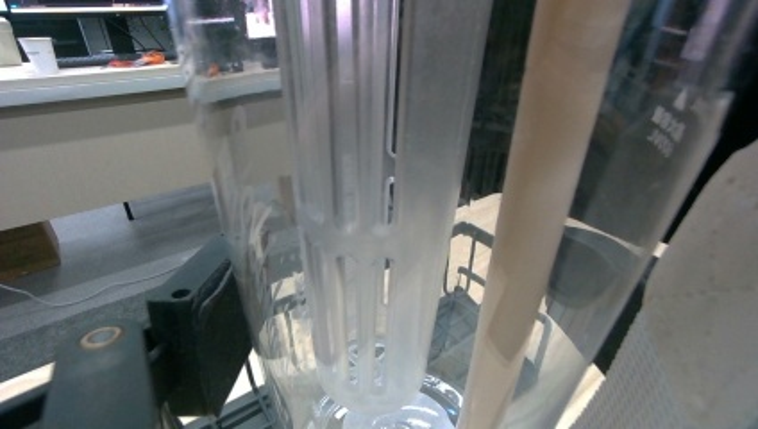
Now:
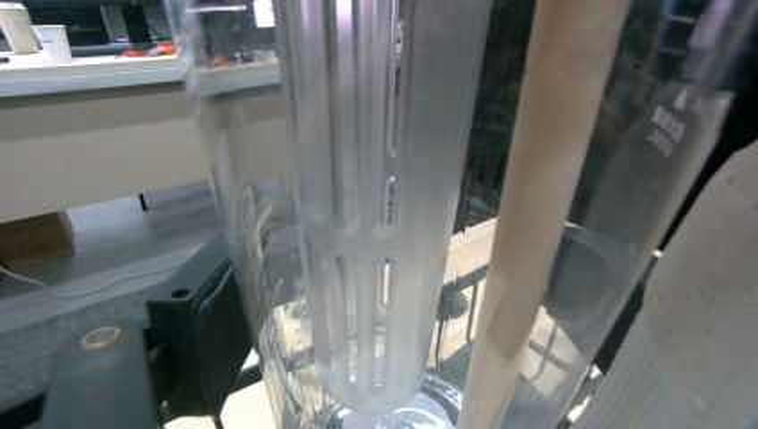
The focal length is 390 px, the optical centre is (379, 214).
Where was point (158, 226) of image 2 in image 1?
[144, 235]
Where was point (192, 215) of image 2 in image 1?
[179, 223]
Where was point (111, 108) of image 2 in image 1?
[99, 117]
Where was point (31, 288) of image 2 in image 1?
[18, 299]
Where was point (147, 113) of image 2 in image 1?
[135, 122]
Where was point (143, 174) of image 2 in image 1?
[132, 182]
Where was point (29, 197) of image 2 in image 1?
[16, 207]
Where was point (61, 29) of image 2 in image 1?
[47, 41]
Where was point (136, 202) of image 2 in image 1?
[122, 212]
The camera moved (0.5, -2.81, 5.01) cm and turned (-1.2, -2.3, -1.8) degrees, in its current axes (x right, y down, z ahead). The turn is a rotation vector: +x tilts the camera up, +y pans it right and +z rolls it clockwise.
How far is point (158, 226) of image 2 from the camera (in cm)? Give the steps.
Same point in image 1: (144, 235)
Lens distortion: small
With the camera's turn undone = (144, 235) rotated by (1.2, 2.3, 1.8) degrees = (165, 219)
Shift in x = 165 - 158 = 7 px, too small to triangulate
Depth: about 173.4 cm
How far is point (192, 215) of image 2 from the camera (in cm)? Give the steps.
Same point in image 1: (179, 223)
Lens distortion: small
With the camera's turn undone = (179, 223) rotated by (1.2, 2.3, 1.8) degrees = (198, 209)
Shift in x = 198 - 192 = 6 px, too small to triangulate
Depth: about 182.5 cm
